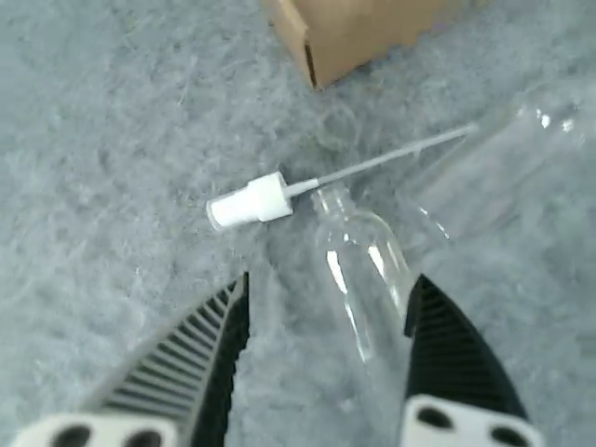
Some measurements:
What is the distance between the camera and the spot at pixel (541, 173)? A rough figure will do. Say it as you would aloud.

twenty centimetres

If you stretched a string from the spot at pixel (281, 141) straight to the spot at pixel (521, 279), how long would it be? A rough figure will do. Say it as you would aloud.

fourteen centimetres

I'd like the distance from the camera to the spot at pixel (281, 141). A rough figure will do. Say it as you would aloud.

twenty-three centimetres

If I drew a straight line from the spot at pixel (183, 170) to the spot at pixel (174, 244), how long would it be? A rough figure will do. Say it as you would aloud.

four centimetres

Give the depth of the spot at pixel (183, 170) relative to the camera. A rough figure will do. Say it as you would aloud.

twenty-four centimetres

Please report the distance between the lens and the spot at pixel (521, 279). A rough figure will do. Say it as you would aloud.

twenty centimetres

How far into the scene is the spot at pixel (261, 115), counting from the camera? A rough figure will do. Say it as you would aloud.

twenty-four centimetres

